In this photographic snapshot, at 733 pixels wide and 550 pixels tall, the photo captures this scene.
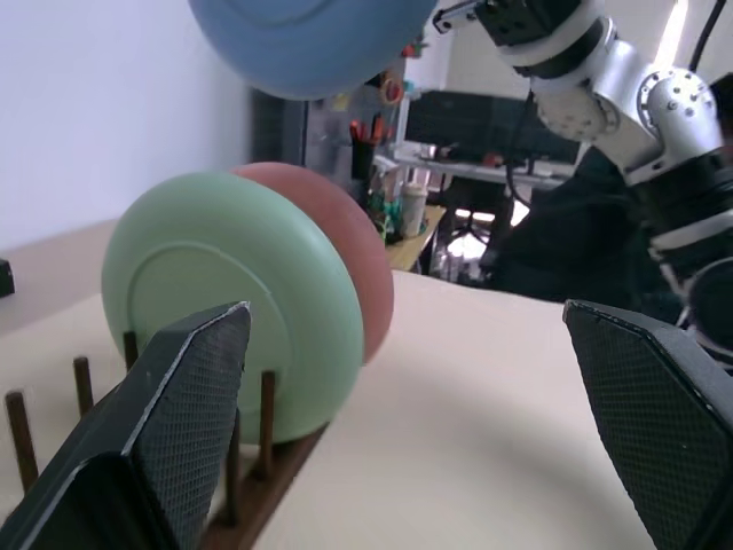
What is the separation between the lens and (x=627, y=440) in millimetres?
78

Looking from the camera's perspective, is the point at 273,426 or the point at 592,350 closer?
the point at 592,350

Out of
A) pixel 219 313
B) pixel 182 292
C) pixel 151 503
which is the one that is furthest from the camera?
pixel 182 292

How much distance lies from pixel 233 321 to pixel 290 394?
0.178 m

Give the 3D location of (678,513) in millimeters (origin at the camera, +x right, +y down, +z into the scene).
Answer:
(45, 34, 66)

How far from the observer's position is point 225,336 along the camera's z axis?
8.6 cm

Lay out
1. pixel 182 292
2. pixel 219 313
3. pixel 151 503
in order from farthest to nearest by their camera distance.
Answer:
1. pixel 182 292
2. pixel 219 313
3. pixel 151 503

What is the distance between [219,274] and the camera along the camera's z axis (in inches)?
9.49

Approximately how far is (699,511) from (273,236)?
20.3 cm

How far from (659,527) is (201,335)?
3.09 inches

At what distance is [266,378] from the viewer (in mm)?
250

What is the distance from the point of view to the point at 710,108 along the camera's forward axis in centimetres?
29.2

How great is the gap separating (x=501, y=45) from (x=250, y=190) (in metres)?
0.181

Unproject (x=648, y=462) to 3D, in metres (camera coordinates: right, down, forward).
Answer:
(0.045, 0.029, 0.072)

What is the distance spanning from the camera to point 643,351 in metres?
0.074

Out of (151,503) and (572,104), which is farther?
(572,104)

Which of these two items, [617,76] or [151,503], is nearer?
[151,503]

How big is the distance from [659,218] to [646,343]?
0.936 feet

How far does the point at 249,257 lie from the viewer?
0.233 m

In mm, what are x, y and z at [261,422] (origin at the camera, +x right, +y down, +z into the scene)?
(-62, 83, 263)

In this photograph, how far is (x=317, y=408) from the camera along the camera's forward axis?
0.872 ft

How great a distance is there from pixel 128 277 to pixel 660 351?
0.858 feet

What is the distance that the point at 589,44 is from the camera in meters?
0.275
